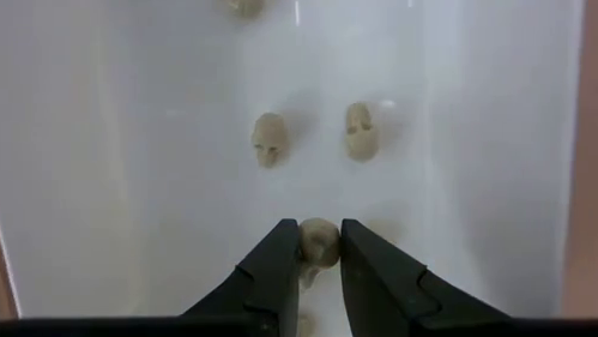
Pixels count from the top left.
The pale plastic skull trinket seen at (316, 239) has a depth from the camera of 10.4 cm.
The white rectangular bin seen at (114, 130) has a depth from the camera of 14.9 cm.
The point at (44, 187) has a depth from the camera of 11.9 cm.
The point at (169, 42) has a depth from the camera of 14.2 cm.
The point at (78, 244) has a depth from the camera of 13.3 cm.
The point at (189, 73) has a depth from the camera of 14.4 cm.
